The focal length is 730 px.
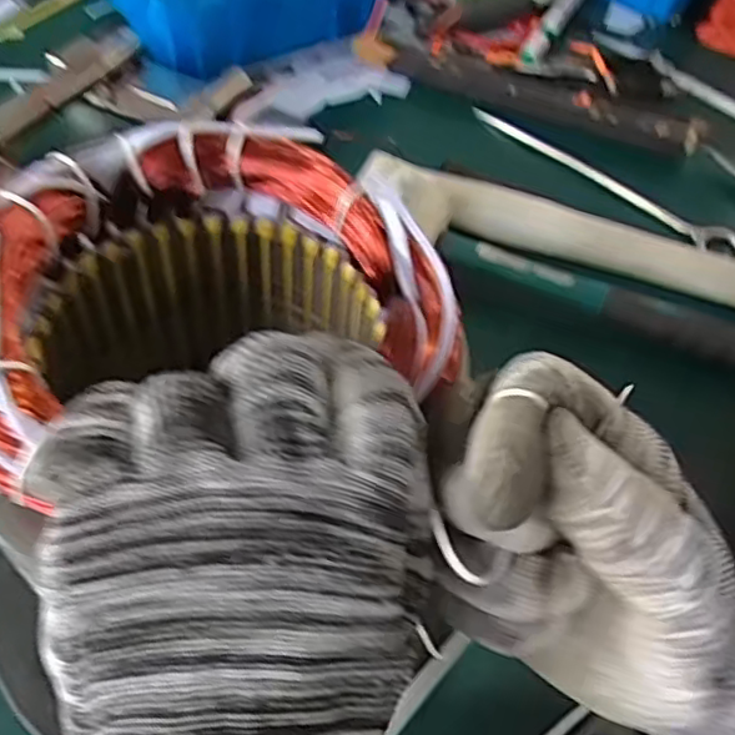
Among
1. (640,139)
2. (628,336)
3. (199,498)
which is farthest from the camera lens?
(640,139)

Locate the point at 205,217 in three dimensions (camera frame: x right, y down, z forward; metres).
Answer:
(-0.057, -0.053, 0.260)

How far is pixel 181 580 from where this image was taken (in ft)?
0.500

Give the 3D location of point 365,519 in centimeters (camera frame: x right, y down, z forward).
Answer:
(0.0, 3.3, 16.2)

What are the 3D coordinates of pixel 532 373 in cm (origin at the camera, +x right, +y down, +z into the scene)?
(4.0, 0.2, 17.6)

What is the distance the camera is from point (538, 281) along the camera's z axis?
1.362 feet

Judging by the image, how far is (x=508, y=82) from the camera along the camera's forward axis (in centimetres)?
54.3

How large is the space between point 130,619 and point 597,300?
32.6 centimetres

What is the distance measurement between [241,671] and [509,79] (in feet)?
1.659

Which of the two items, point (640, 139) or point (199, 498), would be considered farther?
point (640, 139)

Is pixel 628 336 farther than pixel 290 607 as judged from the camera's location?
Yes

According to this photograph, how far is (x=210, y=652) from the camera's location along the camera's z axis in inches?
6.04

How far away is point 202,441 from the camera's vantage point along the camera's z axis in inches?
5.97

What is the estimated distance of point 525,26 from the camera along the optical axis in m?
0.612

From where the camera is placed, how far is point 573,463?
16.8cm

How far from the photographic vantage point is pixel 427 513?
0.186 meters

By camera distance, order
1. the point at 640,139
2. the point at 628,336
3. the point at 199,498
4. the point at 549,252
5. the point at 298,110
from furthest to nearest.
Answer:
1. the point at 298,110
2. the point at 640,139
3. the point at 549,252
4. the point at 628,336
5. the point at 199,498

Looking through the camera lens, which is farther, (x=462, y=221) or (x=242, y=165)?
(x=462, y=221)

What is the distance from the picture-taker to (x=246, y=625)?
15.4 centimetres

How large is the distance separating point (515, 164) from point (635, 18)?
22.5 centimetres

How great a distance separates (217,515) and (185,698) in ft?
0.125

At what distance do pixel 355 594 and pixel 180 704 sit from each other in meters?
0.042

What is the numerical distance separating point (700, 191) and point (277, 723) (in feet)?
1.577
